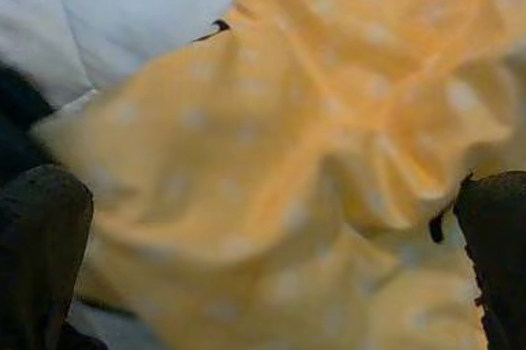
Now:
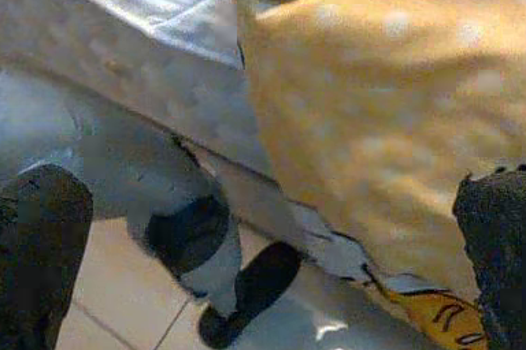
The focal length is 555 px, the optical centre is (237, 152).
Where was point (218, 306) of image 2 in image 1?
out of view
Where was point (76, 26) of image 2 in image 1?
out of view
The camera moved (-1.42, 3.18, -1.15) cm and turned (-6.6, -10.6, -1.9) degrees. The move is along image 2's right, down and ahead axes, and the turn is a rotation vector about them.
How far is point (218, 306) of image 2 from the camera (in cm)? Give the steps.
Same point in image 1: out of view, so can't triangulate
Estimated depth ≈ 71.3 cm
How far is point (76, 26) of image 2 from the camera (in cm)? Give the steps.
Same point in image 1: out of view, so can't triangulate
Estimated depth ≈ 58.7 cm
